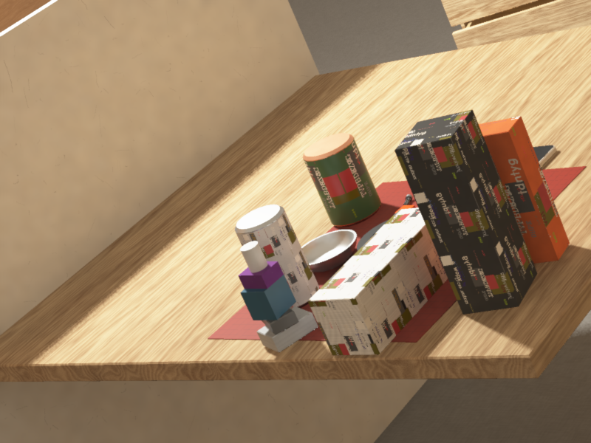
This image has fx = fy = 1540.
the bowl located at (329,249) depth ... 2.0 metres
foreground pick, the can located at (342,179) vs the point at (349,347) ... The point at (349,347)
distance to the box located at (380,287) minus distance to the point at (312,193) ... -0.6 metres
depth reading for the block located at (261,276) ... 1.8 metres
